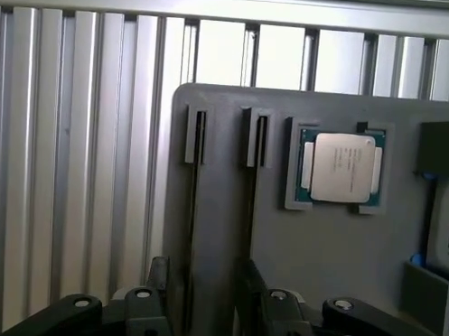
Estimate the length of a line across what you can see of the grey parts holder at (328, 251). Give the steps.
Real size ≈ 17.1 cm
Opposite edges: (167, 213), (424, 231)
Apparent size = √((424 - 167)² + (231 - 213)²) = 258 px
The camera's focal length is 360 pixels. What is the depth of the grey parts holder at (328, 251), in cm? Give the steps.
Distance from the camera = focal length · real size / apparent size = 360 · 17.1 / 258 = 23.9 cm
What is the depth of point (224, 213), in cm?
23.2
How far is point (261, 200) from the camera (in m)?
0.23
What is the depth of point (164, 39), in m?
0.23
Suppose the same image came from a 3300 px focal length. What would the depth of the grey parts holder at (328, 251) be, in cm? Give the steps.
Distance from the camera = focal length · real size / apparent size = 3300 · 17.1 / 258 = 218.7 cm
